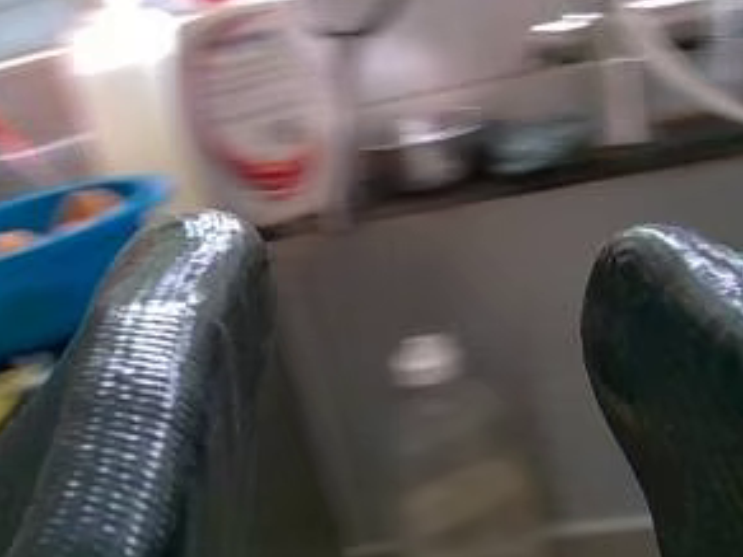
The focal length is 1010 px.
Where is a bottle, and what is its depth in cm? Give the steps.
Pixel: (461, 481)
Edge pixels: (394, 490), (536, 476)
Apparent size = √((536 - 394)² + (490 - 476)²) = 143 px
True size ≈ 7.8 cm
Depth = focal length · true size / apparent size = 1010 · 7.8 / 143 = 55.1 cm
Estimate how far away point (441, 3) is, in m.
0.595
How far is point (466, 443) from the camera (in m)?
0.522
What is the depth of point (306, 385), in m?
0.599
